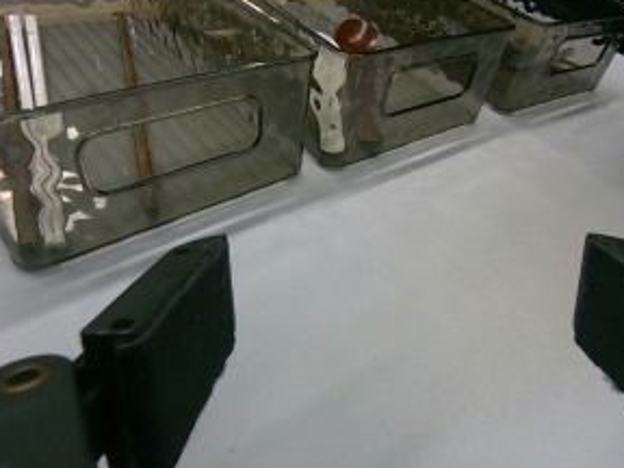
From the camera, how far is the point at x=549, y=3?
451 mm
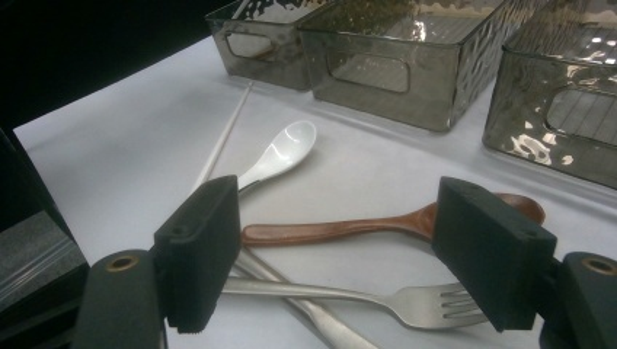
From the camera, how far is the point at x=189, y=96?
409 mm
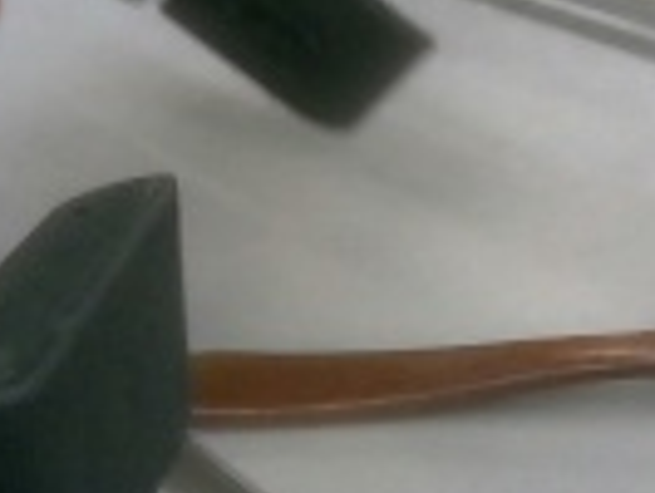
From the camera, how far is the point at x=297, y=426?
217 mm
